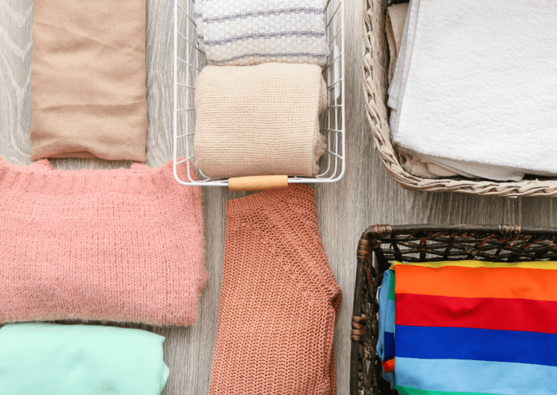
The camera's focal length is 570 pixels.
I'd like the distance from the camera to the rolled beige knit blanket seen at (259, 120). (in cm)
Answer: About 90.8 cm.
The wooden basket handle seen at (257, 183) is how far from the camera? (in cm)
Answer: It's about 92.2 cm away.
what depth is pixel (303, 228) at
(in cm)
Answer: 100.8 cm.
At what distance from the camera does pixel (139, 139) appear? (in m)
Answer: Looks like 1.027 m.
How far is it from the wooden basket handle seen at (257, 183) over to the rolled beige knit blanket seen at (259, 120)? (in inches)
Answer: About 3.9 in, straight-line.
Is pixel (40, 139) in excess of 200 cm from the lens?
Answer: no
